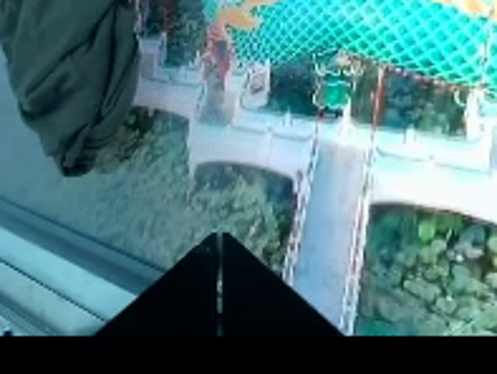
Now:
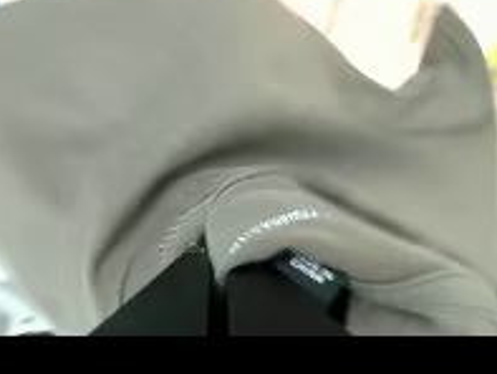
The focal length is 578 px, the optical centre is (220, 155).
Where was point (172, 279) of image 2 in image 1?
on the gripper
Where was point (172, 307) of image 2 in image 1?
on the gripper
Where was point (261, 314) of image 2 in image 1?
on the gripper
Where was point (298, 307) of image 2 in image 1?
on the gripper
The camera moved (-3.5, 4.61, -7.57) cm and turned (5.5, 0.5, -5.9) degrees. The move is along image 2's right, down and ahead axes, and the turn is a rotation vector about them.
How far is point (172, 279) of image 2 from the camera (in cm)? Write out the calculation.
Same point in image 1: it moves with the camera, so can't triangulate
Depth by eye ≈ 15.4 cm
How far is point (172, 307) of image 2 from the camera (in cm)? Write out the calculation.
Same point in image 1: it moves with the camera, so can't triangulate
Depth by eye ≈ 13.7 cm
